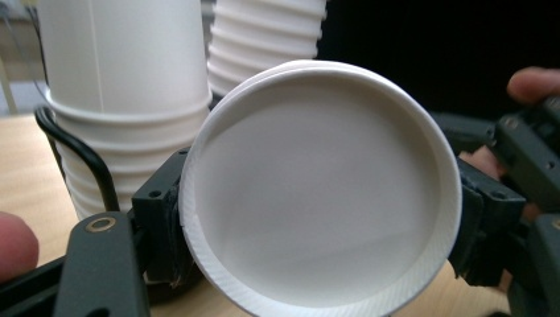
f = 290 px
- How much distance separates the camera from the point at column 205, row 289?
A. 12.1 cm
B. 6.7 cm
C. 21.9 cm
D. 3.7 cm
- C
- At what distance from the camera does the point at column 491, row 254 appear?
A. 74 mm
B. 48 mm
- A
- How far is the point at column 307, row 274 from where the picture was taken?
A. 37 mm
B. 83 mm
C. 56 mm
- B
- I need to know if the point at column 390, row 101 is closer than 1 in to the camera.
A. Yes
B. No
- B
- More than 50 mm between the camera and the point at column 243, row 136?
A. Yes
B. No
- A
